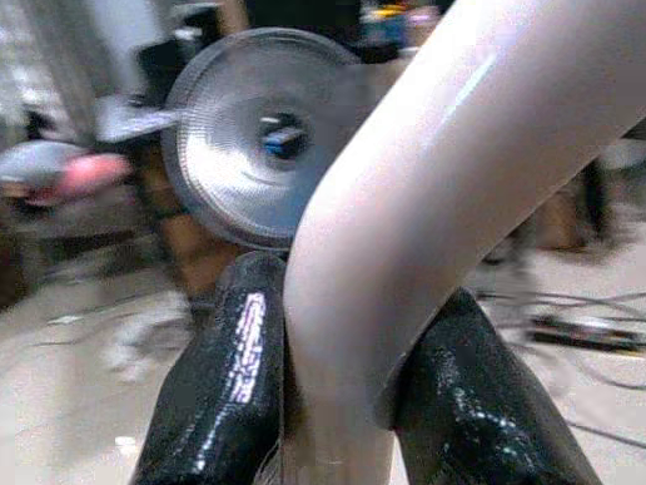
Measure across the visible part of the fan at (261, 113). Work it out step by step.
Physical size ≈ 40.6 cm
Opposite edges: (199, 220), (309, 33)
Apparent size = √((309 - 199)² + (220 - 33)²) = 217 px
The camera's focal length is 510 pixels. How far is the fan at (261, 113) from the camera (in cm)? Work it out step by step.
Depth = focal length × physical size / apparent size = 510 × 40.6 / 217 = 95.4 cm
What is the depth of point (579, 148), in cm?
6.0
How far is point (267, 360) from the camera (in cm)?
6.0
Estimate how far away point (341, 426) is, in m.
0.074
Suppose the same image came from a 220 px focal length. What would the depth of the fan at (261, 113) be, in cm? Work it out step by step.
Depth = focal length × physical size / apparent size = 220 × 40.6 / 217 = 41.2 cm
